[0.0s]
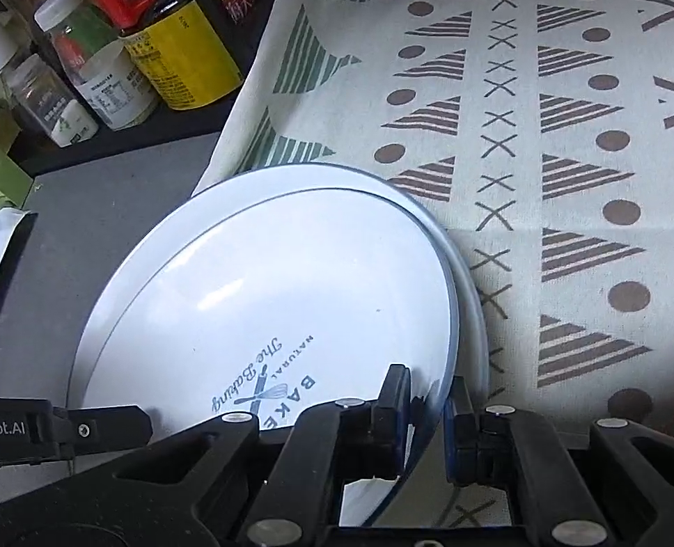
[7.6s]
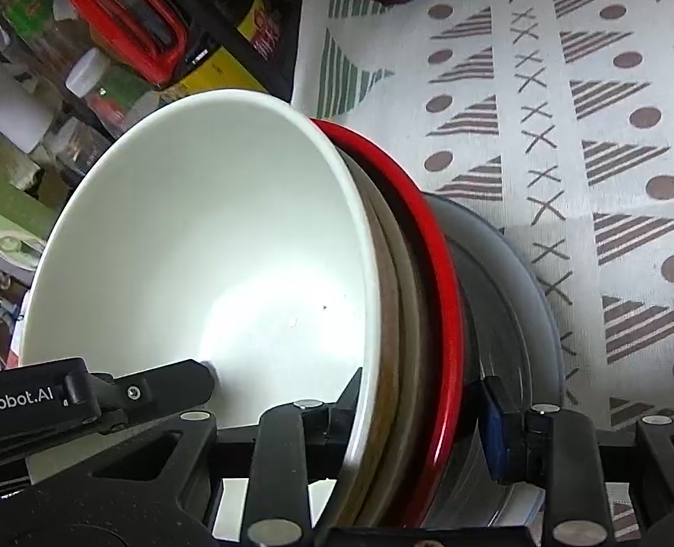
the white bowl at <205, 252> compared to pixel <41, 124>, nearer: The white bowl at <205, 252>.
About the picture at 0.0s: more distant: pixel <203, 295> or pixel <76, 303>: Pixel <76, 303>.
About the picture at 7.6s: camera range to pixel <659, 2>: 251 millimetres.
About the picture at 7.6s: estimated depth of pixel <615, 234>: 221 millimetres.
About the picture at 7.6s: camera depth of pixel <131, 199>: 170 millimetres.
